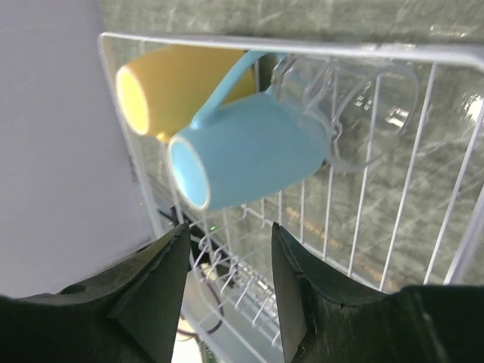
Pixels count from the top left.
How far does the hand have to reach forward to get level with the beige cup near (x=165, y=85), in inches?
5.6 inches
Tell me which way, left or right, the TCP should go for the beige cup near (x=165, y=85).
left
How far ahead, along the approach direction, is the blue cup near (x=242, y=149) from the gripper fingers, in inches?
3.1 inches
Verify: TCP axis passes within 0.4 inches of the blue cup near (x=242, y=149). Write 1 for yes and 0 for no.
0
